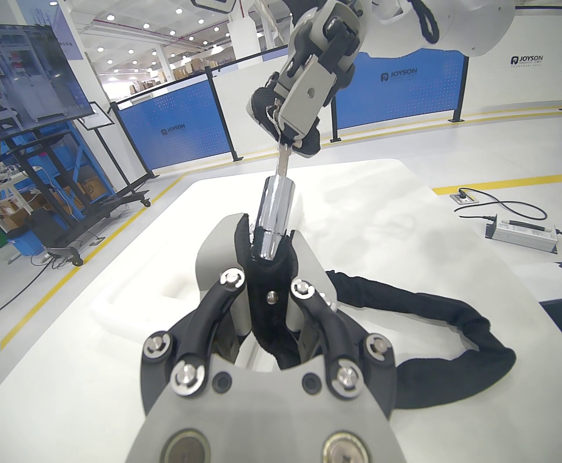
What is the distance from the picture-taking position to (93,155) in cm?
255.2

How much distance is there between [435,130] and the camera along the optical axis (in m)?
2.422

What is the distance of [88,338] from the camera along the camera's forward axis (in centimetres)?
25.2

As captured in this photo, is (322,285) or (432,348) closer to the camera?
(322,285)

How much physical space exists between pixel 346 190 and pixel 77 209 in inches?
112.81

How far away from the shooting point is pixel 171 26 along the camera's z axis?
13.246 ft

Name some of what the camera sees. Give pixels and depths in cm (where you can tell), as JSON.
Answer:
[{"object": "key", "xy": [283, 160], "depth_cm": 13.8}, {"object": "black cable", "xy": [438, 316]}, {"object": "lock cylinder", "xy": [276, 199], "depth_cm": 11.7}, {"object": "desk", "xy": [373, 197], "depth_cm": 41.4}]

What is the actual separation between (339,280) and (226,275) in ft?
0.615

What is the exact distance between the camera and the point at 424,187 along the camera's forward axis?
0.408 meters

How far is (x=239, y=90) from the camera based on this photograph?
8.785 feet

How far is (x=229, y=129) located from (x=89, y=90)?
6.247ft

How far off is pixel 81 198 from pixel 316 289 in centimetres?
282.4

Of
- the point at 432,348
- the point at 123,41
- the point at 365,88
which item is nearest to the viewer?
the point at 432,348

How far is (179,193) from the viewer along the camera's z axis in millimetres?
2551

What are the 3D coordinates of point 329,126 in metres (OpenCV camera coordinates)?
(0.831, -1.475, 2.812)

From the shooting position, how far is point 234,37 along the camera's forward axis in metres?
3.433

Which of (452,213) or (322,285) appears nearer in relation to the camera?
(322,285)

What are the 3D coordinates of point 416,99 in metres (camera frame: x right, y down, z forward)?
(1.789, -1.657, 2.426)
